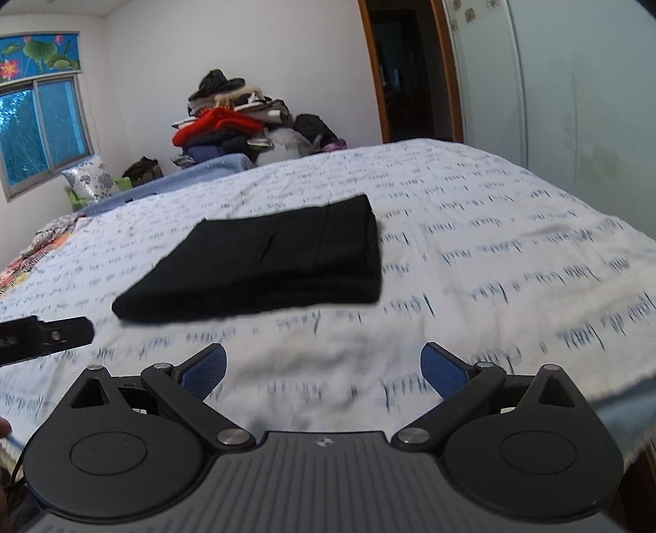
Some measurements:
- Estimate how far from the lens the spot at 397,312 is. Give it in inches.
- 9.3 in
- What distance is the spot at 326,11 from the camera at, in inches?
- 78.1 in
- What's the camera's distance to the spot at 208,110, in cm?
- 204.1 cm
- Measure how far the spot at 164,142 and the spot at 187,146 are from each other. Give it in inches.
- 36.9 in
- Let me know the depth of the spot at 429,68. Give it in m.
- 3.246 m
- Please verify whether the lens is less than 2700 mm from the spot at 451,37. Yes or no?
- Yes
